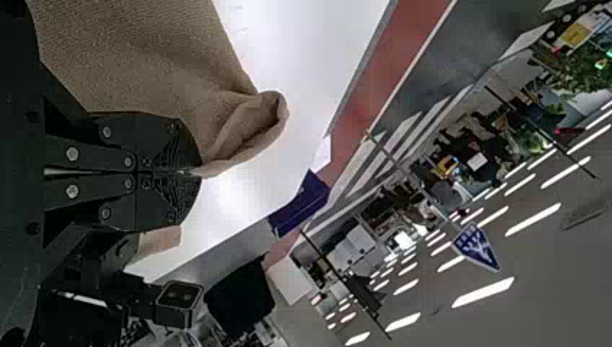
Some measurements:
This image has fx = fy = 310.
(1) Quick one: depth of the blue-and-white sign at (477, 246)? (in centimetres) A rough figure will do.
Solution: 313 centimetres
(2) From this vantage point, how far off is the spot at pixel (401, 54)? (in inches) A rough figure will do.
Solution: 117 inches
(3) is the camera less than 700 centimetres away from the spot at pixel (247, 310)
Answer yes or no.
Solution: yes
